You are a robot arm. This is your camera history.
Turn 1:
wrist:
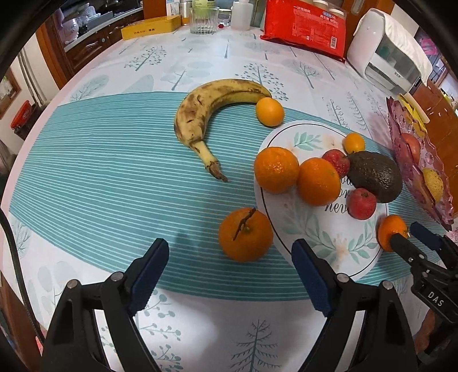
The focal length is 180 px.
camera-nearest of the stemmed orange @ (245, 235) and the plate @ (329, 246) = stemmed orange
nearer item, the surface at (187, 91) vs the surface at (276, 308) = surface at (276, 308)
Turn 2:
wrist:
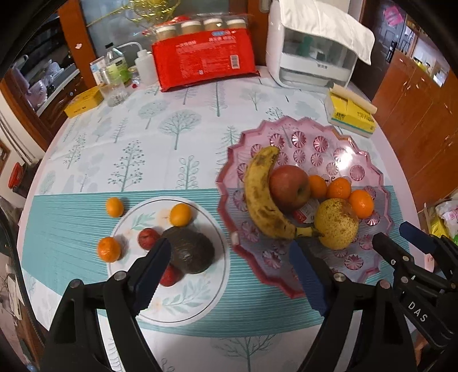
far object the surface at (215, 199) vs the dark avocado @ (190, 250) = surface at (215, 199)
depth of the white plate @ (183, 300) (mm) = 207
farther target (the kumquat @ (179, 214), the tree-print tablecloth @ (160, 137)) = tree-print tablecloth
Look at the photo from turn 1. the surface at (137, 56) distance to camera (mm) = 258
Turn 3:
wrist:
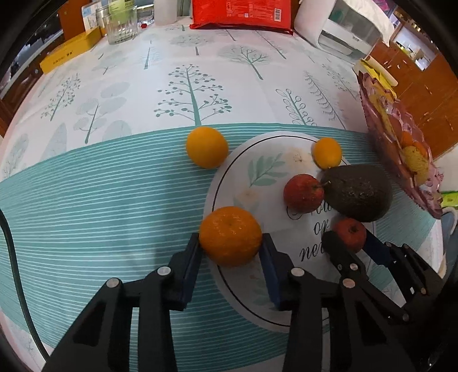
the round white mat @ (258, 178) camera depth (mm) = 153
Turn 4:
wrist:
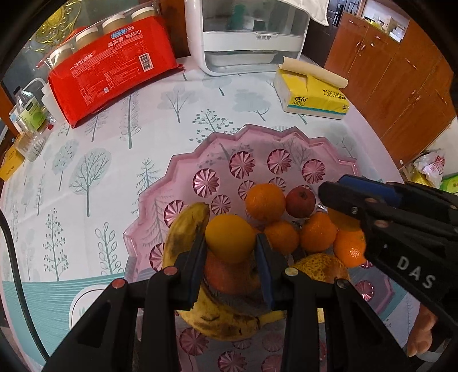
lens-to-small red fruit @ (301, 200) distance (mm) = 167
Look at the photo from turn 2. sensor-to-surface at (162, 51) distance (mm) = 322
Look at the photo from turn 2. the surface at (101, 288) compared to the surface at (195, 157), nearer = surface at (101, 288)
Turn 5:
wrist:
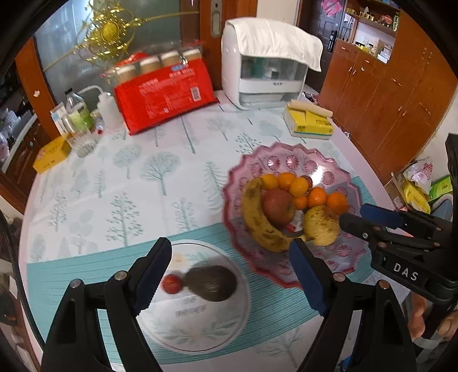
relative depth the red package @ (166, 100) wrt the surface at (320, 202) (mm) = 123
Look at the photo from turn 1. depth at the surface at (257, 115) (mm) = 181
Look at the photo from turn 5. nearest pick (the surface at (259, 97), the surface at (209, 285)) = surface at (209, 285)
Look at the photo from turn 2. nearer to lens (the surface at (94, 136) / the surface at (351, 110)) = surface at (351, 110)
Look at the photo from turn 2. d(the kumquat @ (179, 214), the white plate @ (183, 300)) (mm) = 123
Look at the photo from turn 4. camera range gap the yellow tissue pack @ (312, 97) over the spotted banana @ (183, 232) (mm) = 114
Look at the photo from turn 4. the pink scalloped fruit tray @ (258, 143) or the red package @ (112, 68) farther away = red package
